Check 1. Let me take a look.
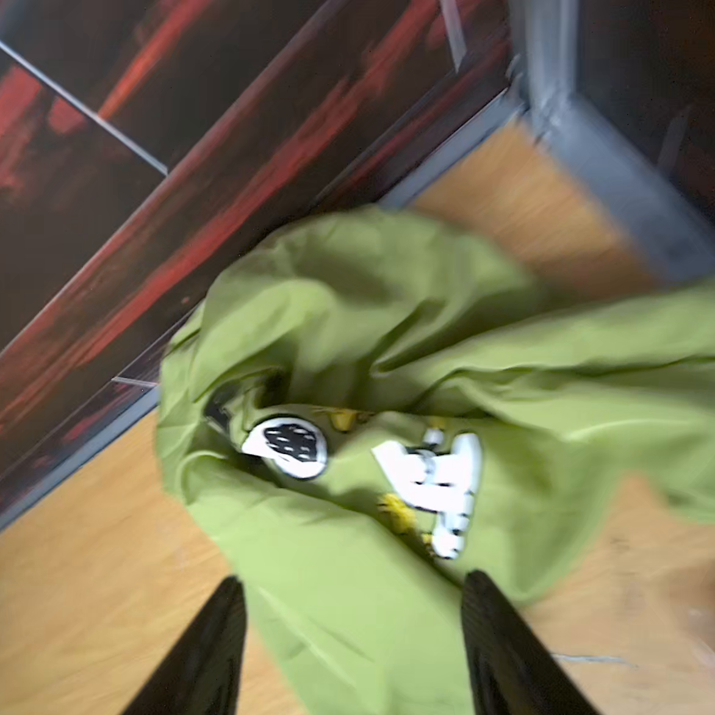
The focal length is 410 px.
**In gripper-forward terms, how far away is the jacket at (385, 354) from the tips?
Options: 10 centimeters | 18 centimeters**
18 centimeters

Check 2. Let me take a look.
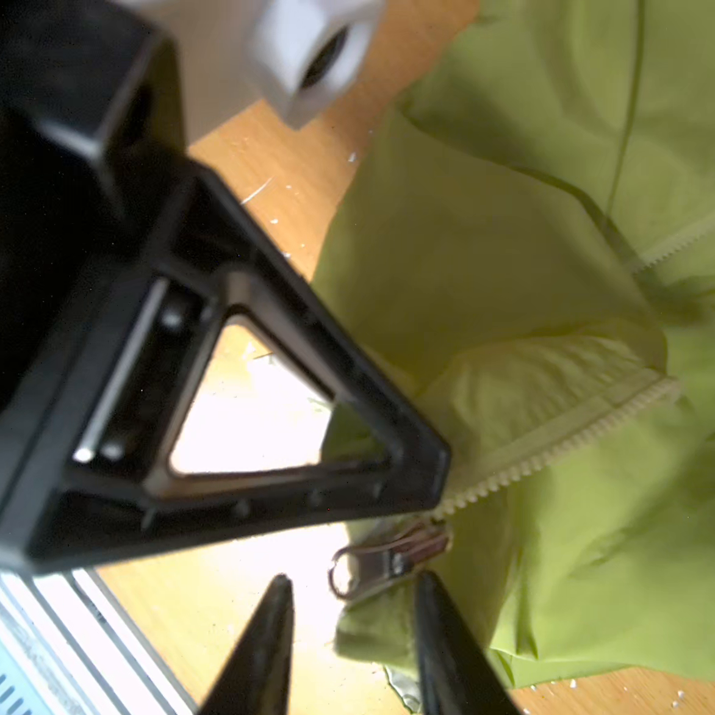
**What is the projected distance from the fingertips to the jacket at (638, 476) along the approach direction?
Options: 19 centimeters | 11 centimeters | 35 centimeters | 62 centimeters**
11 centimeters

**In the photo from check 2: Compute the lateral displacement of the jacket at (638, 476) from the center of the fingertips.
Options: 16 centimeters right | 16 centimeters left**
16 centimeters right

